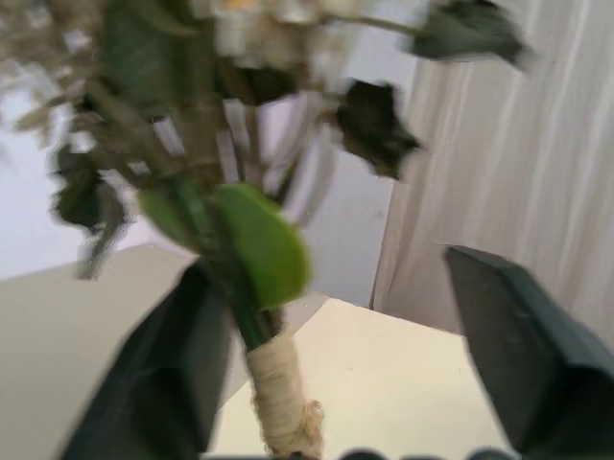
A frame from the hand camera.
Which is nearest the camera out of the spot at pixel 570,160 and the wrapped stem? The wrapped stem.
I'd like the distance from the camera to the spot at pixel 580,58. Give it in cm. About 80.8 centimetres.
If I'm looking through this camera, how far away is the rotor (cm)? I can't tell, because I don't see any rotor.
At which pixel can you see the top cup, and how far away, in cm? I can't spot any top cup.
